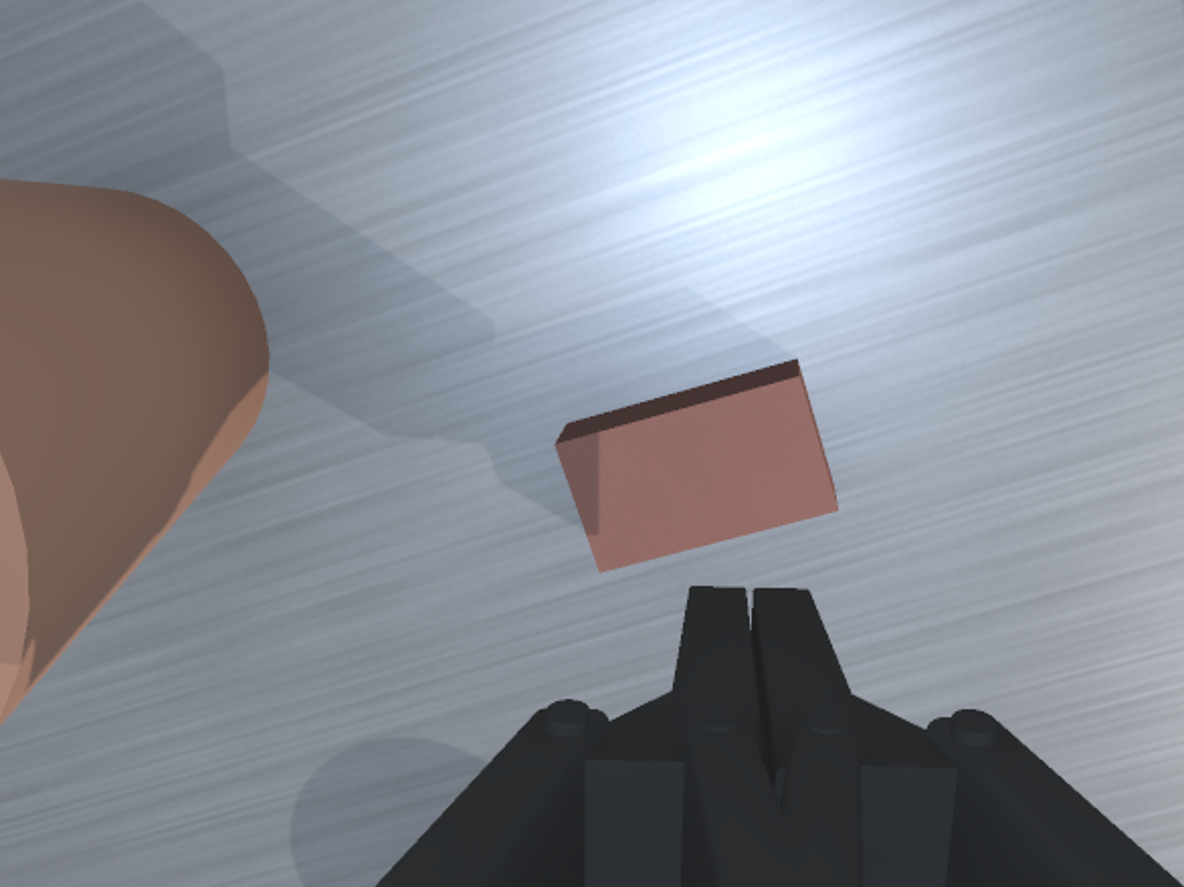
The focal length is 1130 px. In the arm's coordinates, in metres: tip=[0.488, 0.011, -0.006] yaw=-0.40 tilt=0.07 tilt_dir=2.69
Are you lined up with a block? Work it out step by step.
Block: at (698, 467)
Where the gripper would land: (750, 561)
Error right in the picture: about -0.008 m
Error up in the picture: about 0.019 m
Picture right, in the arm's axes = (cos(yaw), sin(yaw)) = (cos(-0.40), sin(-0.40)) = (0.921, -0.389)
Picture up, in the arm's axes = (-sin(yaw), cos(yaw)) = (0.389, 0.921)
Move = error right * picture right + error up * picture up = -0.008 * (0.921, -0.389) + 0.019 * (0.389, 0.921) = (0.000, 0.021) m
Target = tip + move = (0.488, 0.011) + (0.000, 0.021) = (0.488, 0.032) m
Length of the move = sqrt(0.000^2 + 0.021^2) = 0.021 m
Lined up (within 0.02 m)? 0.021 >= 0.02, so no
